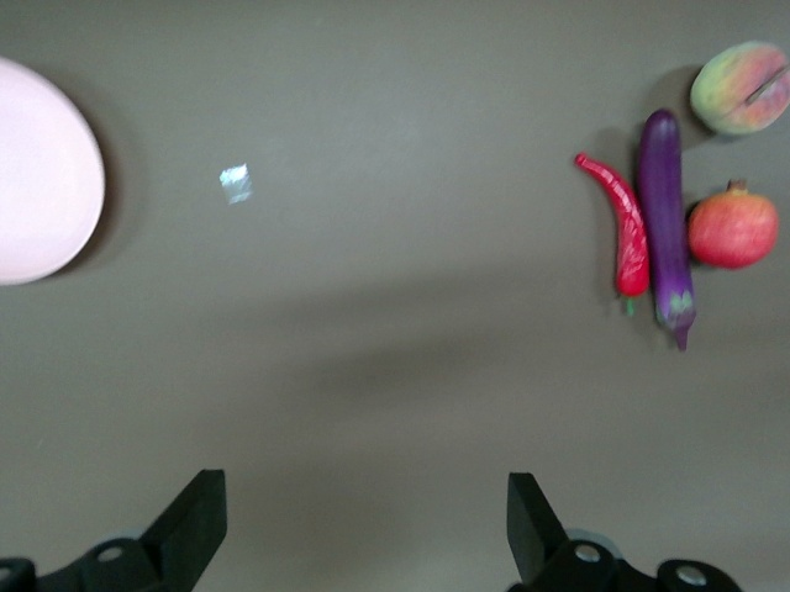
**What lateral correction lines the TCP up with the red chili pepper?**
252 mm to the right

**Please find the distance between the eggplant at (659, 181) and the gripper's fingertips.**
444 mm

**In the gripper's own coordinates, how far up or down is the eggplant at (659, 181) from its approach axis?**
153 mm up

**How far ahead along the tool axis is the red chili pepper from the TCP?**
339 mm

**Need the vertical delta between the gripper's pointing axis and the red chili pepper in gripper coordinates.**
99 mm up

